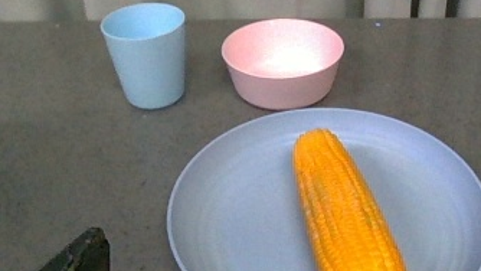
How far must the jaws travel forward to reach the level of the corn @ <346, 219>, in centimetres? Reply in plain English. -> Only counting the approach direction, the corn @ <346, 219> is forward of the fingertip plane by 19.9 centimetres.
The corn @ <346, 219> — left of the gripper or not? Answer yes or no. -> no
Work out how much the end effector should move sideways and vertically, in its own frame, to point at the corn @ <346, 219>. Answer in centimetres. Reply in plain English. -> To line the gripper up with the corn @ <346, 219> in its own frame, it should move 2.2 centimetres to the right and 16.7 centimetres down.
